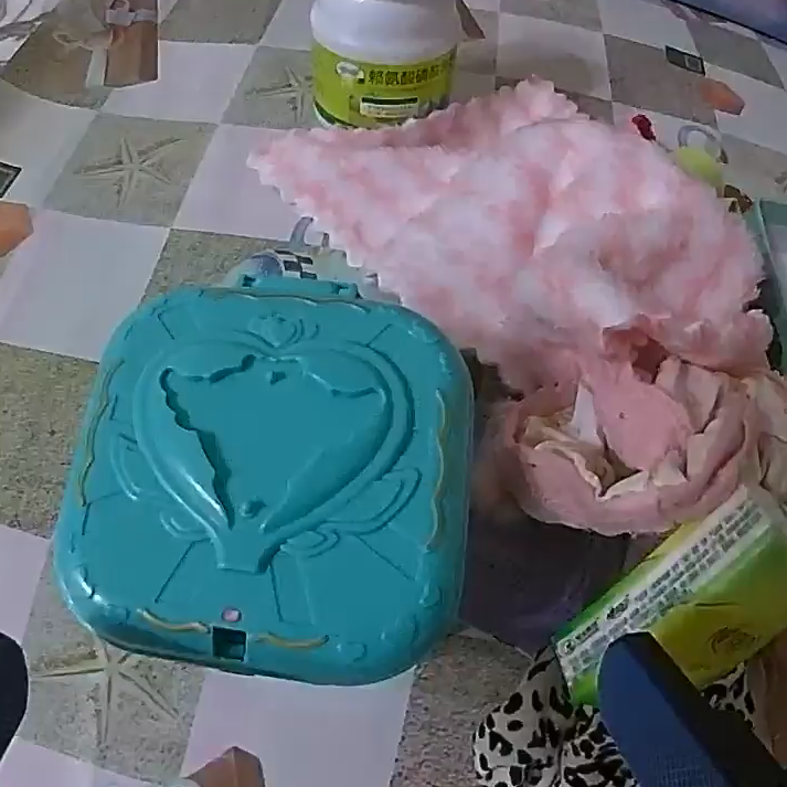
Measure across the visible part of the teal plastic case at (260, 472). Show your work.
Real span ≈ 7.9 cm
Endpoints: (77, 445), (467, 503)
Span in the image = sqrt((467 - 77)^2 + (503 - 445)^2) = 394 px
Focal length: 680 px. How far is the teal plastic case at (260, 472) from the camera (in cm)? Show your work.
Distance = focal length * real span / span in the image = 680 * 7.9 / 394 = 13.6 cm
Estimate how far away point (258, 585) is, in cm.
12.1
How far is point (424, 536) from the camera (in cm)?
12.3
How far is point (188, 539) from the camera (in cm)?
12.4
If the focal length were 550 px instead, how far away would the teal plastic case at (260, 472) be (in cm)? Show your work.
Distance = focal length * real span / span in the image = 550 * 7.9 / 394 = 11.0 cm
